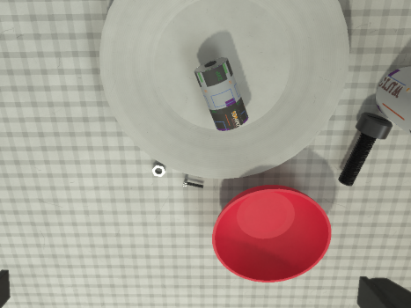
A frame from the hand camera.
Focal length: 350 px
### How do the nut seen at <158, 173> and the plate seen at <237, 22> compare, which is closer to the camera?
plate

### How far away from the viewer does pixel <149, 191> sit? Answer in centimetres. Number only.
40.6

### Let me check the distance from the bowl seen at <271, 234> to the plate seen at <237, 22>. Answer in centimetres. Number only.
24.8

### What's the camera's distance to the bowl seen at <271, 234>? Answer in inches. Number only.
16.9

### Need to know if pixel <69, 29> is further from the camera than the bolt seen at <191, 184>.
no

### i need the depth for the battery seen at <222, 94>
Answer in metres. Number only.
0.314

